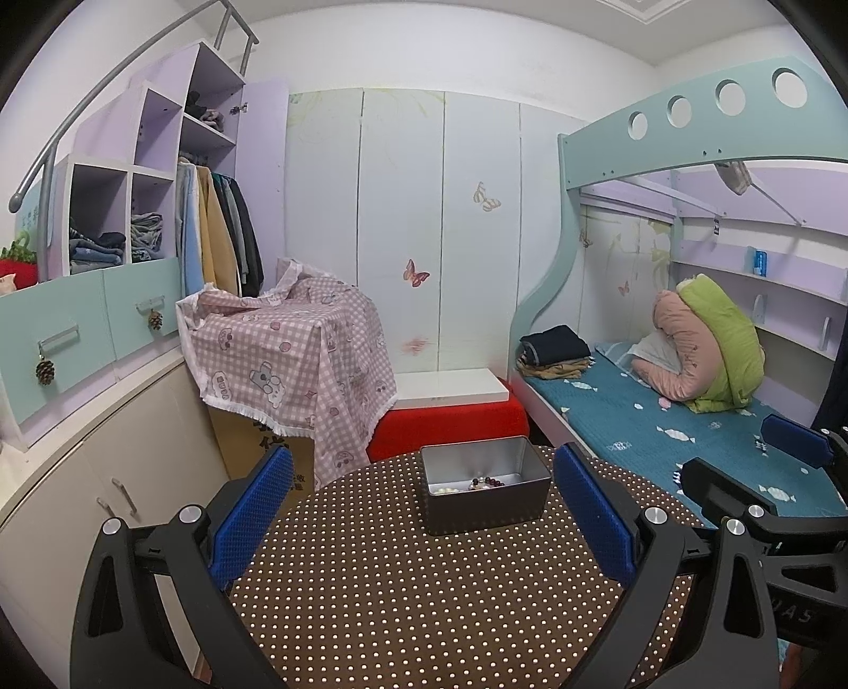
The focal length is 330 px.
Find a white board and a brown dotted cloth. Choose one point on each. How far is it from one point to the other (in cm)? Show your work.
White board: at (402, 123), depth ≈ 129.8 cm
Brown dotted cloth: at (349, 597), depth ≈ 25.4 cm
Difference across the image ≈ 136.5 cm
Depth difference = 129.8 - 25.4 = 104.4 cm
Total distance = sqrt(difference across the image^2 + depth difference^2) = sqrt(136.5^2 + 104.4^2) = 171.8 cm
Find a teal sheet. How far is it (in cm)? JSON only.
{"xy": [619, 417], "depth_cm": 110.0}
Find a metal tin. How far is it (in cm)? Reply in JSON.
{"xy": [510, 460], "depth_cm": 43.1}
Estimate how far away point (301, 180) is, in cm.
132.8
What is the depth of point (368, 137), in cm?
130.4
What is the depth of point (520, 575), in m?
0.277
